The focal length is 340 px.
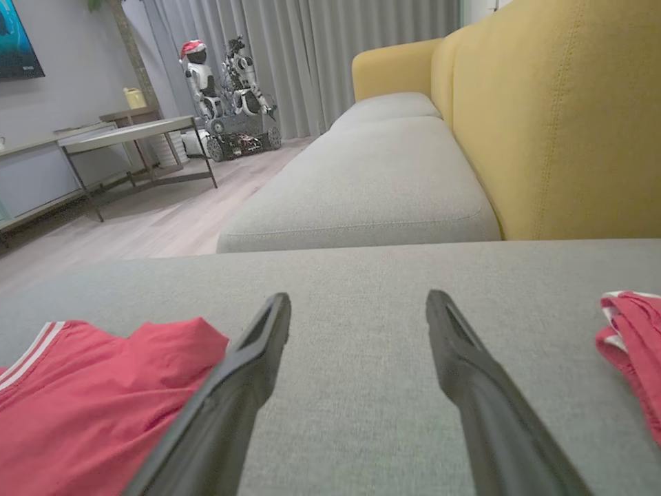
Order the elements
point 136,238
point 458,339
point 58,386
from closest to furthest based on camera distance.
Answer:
point 458,339, point 58,386, point 136,238

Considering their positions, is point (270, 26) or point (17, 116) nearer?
point (17, 116)

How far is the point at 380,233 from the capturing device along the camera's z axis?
1.992ft

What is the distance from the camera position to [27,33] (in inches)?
93.42

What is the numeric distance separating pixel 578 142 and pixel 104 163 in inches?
114.19

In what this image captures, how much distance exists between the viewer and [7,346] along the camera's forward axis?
0.383m

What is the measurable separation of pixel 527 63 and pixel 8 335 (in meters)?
0.771

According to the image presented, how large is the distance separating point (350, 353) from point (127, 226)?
2.079 metres

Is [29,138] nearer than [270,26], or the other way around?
[29,138]

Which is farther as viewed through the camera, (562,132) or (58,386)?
(562,132)

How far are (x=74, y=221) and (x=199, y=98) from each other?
1.792 m

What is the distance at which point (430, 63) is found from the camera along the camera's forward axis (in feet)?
8.114

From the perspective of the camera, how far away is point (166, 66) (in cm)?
373.4

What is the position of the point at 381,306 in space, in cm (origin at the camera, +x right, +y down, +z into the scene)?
(4.7, 5.4, 31.0)

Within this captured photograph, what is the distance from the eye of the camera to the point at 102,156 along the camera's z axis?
2530 millimetres

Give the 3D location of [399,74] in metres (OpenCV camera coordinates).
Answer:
(0.514, -1.297, 2.602)

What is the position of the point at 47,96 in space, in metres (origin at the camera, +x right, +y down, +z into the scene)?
(-1.948, -1.047, 2.474)

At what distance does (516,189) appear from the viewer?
0.550 meters

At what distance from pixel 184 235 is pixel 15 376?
1.484 m

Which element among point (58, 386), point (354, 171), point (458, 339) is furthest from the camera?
point (354, 171)

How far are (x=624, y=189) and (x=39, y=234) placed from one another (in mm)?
2754

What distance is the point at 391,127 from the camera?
1256 mm

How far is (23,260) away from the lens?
176.9 cm
